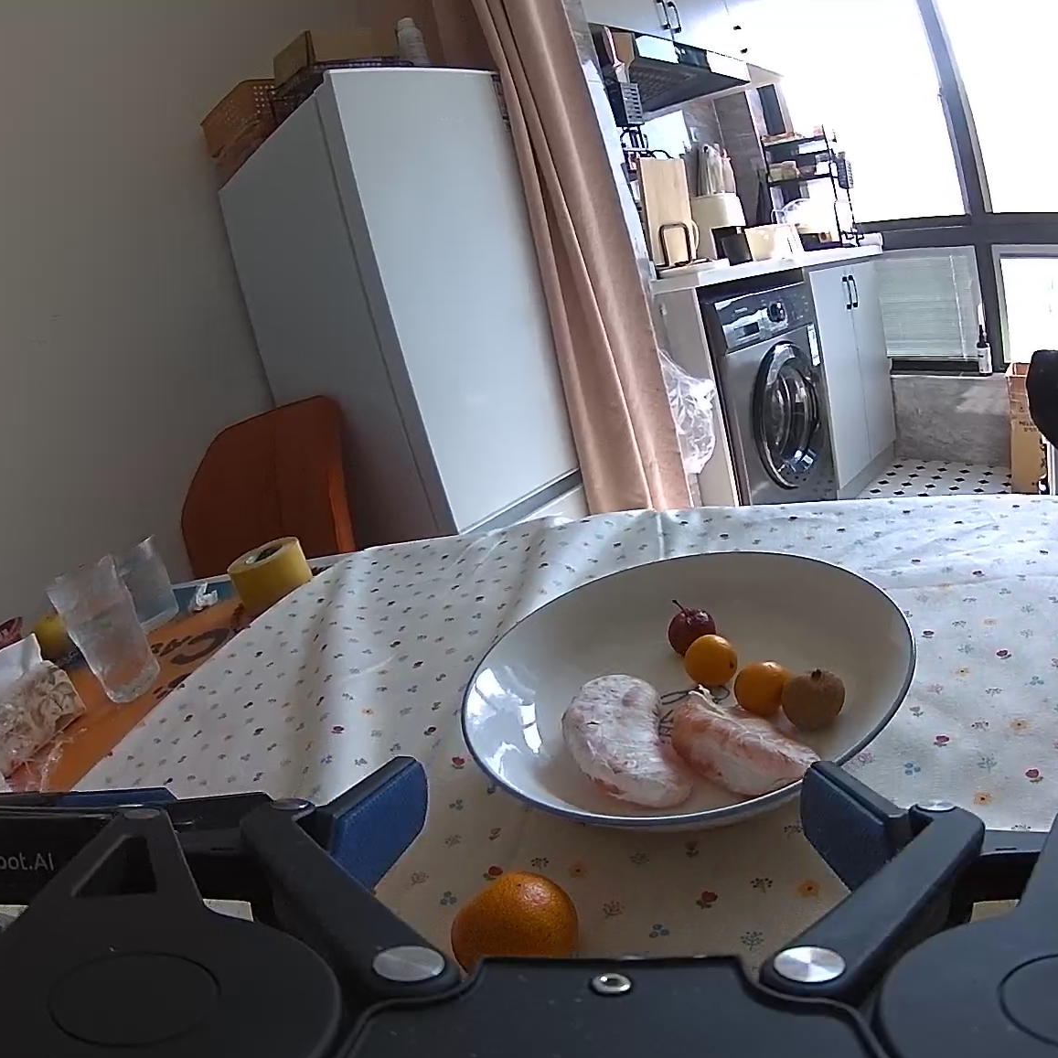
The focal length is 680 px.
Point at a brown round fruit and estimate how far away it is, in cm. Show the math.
Pixel: (811, 695)
Edge pixels: (813, 670), (813, 730)
Apparent size = 730 - 670 = 60 px
Actual size ≈ 2.5 cm
Distance = focal length · actual size / apparent size = 680 · 2.5 / 60 = 28.3 cm
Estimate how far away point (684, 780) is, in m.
0.26
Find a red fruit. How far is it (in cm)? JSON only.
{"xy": [689, 625], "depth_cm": 34.9}
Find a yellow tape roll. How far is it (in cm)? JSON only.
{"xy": [262, 575], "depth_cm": 57.9}
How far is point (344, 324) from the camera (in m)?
1.03
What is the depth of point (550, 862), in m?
0.26
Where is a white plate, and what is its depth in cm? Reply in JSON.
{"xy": [801, 613], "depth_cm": 33.9}
